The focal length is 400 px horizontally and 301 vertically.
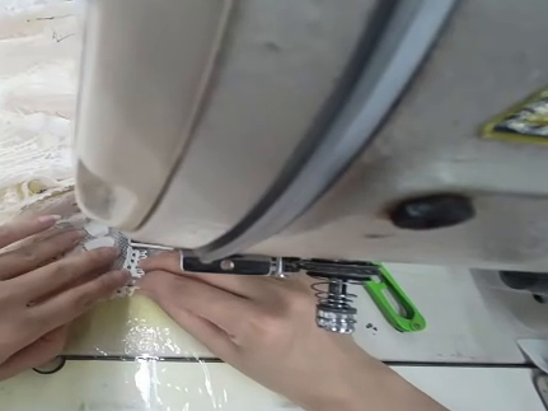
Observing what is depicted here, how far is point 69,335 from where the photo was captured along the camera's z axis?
19.4 centimetres

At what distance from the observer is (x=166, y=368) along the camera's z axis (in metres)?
0.22

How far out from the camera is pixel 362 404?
0.22 metres

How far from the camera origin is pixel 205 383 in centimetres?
23.0

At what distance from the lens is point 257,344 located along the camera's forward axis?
0.19 meters

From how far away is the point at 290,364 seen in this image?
199mm
